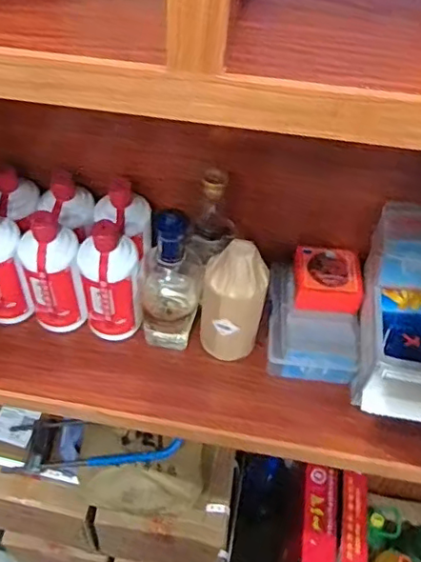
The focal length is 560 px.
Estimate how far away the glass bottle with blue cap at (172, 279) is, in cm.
72.5
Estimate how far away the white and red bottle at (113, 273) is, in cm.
74.1
